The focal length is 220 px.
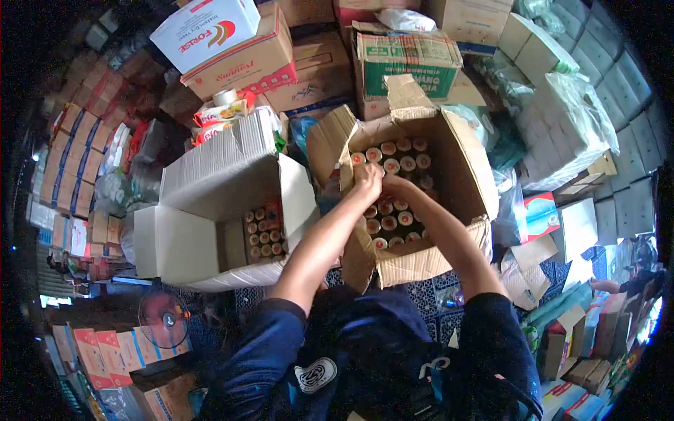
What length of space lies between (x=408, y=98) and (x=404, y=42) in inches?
13.26

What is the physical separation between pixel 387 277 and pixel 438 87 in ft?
2.431

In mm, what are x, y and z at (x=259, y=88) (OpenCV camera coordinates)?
(-340, -514, 736)

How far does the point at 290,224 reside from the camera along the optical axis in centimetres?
46.4

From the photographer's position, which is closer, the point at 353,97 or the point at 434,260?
the point at 434,260

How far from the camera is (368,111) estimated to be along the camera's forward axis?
0.892 metres

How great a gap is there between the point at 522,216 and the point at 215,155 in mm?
1598

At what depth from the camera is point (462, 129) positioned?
48.8cm

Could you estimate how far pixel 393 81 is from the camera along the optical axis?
521 millimetres

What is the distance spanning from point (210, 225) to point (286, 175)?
23.14 inches

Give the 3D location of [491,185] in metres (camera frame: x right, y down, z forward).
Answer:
(0.407, -0.075, 0.482)

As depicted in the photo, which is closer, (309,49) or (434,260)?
(434,260)

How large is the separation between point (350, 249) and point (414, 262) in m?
0.144

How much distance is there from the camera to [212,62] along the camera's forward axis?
0.528 metres

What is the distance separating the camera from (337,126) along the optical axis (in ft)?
1.681

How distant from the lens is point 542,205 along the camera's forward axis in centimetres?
89.7

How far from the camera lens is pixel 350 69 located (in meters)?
0.836

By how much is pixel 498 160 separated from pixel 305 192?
1.024 metres

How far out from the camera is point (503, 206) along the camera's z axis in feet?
3.622

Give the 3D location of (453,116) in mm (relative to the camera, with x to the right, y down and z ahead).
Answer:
(307, -268, 496)
